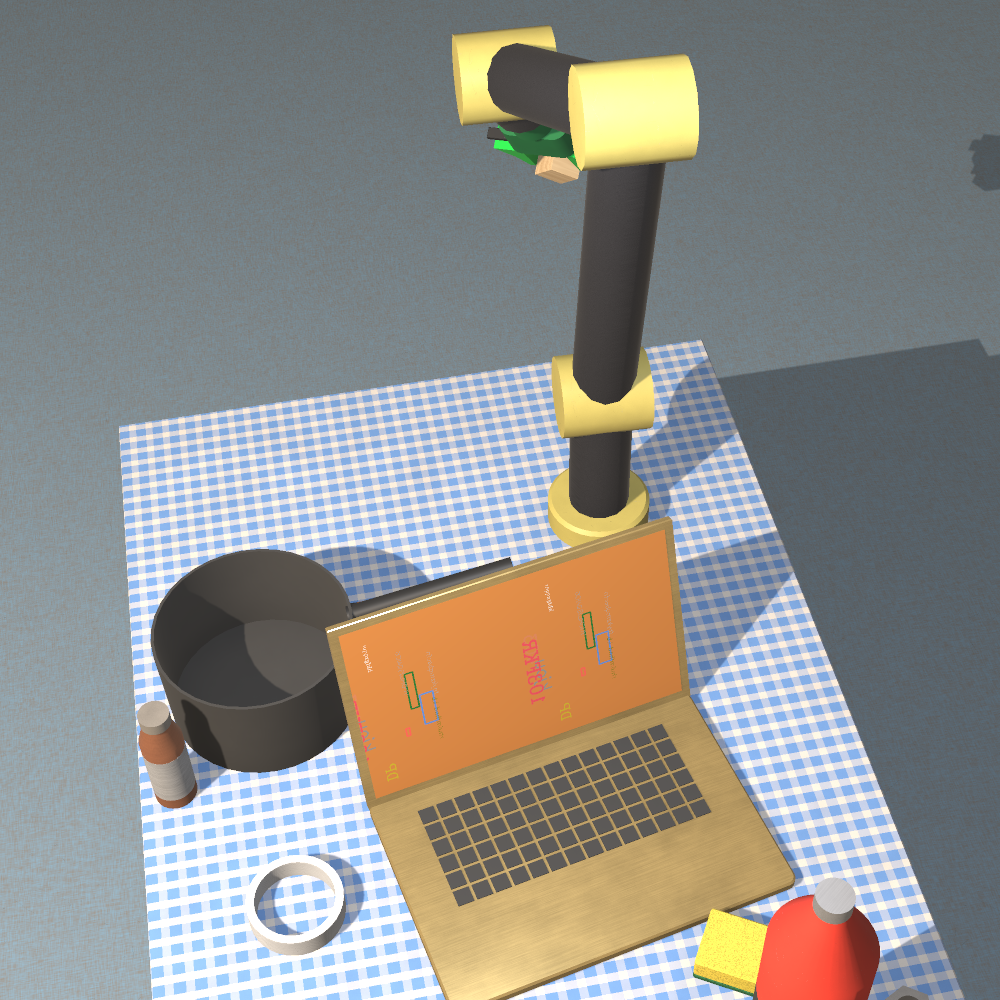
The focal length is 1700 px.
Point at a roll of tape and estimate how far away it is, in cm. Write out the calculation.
Location: (282, 872)
Endpoints: (248, 917), (343, 893)
Span in pixels = sqrt((343 - 248)**2 + (917 - 893)**2) = 98 px
Physical span ~ 9.0 cm
Distance = focal length * physical span / span in pixels = 1700 * 9.0 / 98 = 156.1 cm
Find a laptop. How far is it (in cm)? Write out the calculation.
Location: (548, 766)
Endpoints: (489, 575), (620, 954)
Span in pixels = sqrt((620 - 489)**2 + (954 - 575)**2) = 401 px
Physical span ~ 36.8 cm
Distance = focal length * physical span / span in pixels = 1700 * 36.8 / 401 = 156.0 cm
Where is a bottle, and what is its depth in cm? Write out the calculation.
Location: (166, 756)
Endpoints: (144, 761), (186, 748)
Span in pixels = sqrt((186 - 144)**2 + (761 - 748)**2) = 44 px
Physical span ~ 4.1 cm
Distance = focal length * physical span / span in pixels = 1700 * 4.1 / 44 = 158.4 cm
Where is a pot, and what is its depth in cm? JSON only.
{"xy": [262, 655], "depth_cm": 179.5}
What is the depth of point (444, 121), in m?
3.53
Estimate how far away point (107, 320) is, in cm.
314.3
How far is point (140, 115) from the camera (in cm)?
356.9
